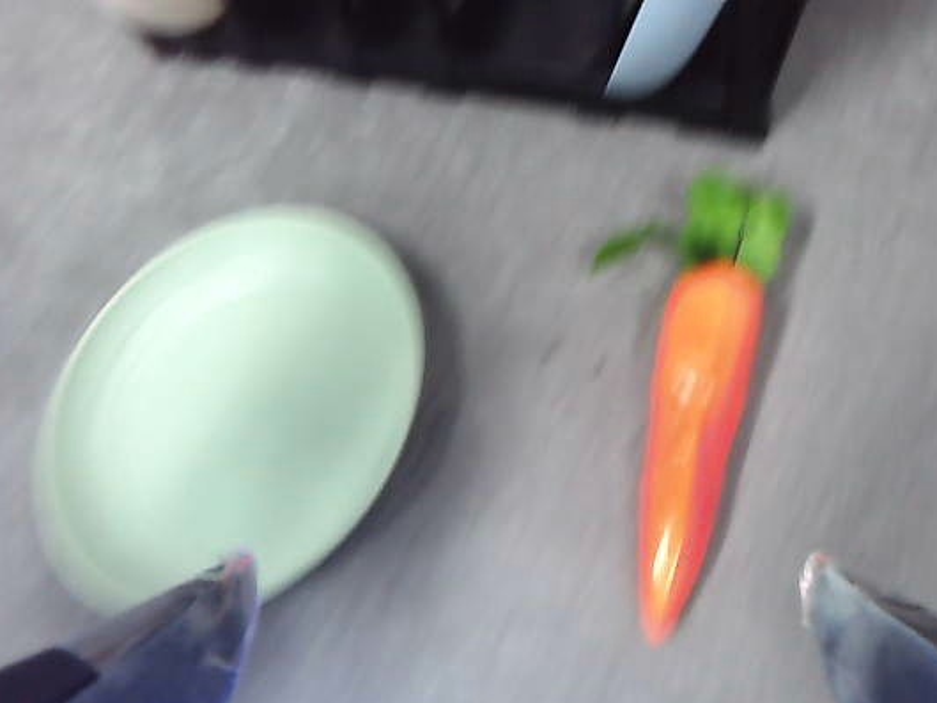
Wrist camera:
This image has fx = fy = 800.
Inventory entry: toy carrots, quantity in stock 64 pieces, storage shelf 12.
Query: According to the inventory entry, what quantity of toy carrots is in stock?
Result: 64 pieces
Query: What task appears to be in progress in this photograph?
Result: A gripper appears to be approaching a carrot in order to pick it up.
Query: Which way is the carrot located at (696, 443), left or right of the gripper jaws?
Result: right
Query: Advance the TCP 30 centimetres along its approach direction: would it remain short of the carrot located at (696, 443)?
Result: no
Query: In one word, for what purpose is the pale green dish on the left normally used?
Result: Serving
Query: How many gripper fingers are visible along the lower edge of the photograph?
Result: Two fingers
